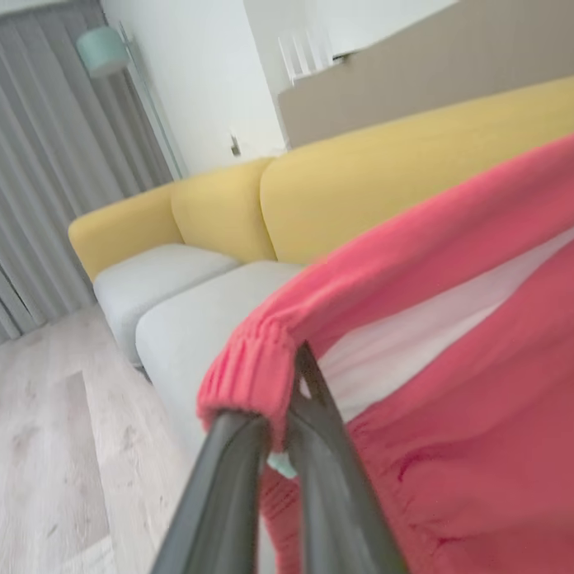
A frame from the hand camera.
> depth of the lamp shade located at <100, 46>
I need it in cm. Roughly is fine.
About 244 centimetres.
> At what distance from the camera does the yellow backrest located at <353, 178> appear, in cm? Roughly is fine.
About 100 centimetres.
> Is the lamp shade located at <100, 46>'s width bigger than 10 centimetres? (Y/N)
Y.
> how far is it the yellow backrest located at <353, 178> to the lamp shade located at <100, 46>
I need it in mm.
About 2329 millimetres.
